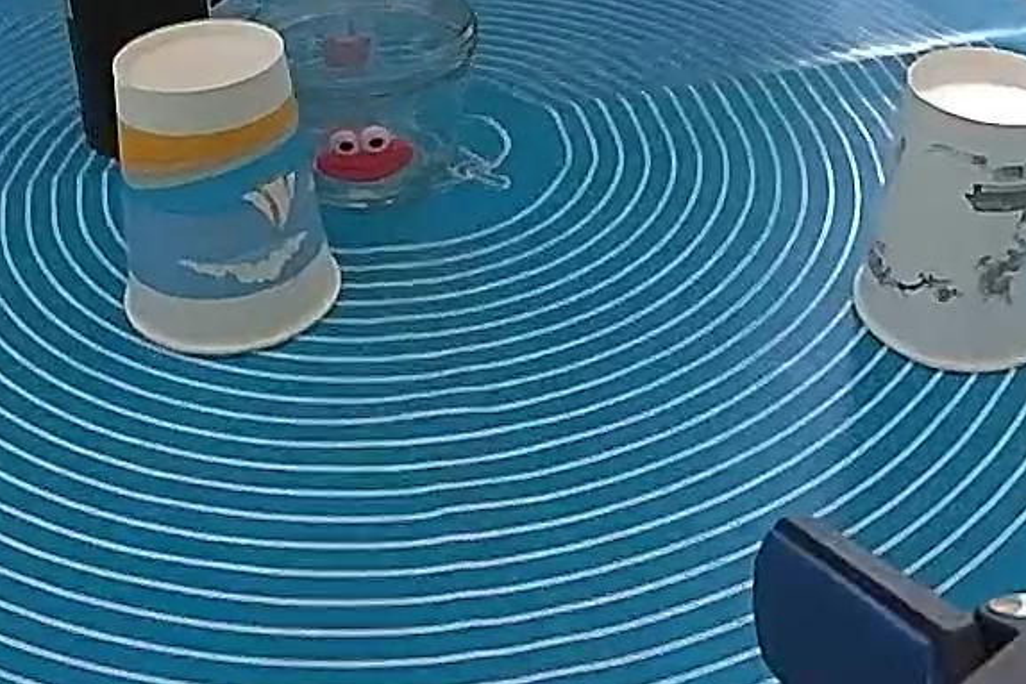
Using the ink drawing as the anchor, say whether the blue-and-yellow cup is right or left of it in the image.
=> left
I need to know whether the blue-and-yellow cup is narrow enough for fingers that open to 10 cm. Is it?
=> yes
